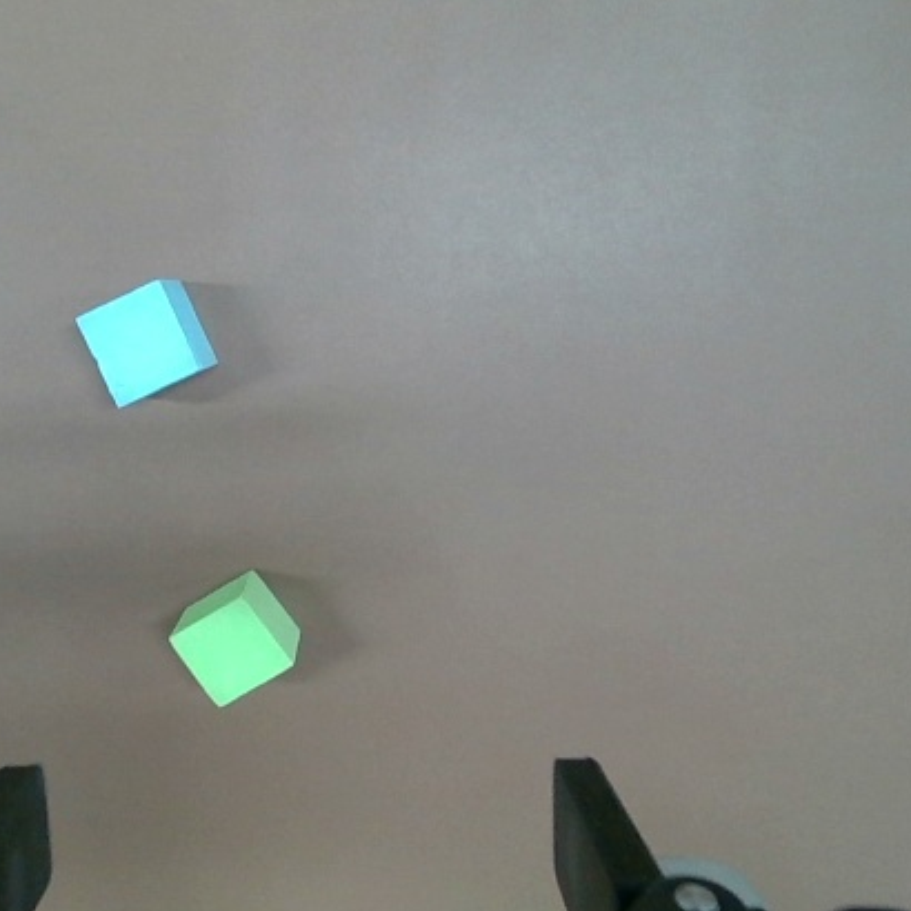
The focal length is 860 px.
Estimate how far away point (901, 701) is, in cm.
62.3
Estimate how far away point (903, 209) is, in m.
0.56
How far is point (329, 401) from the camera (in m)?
0.59
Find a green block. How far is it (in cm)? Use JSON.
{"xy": [234, 638], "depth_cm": 56.2}
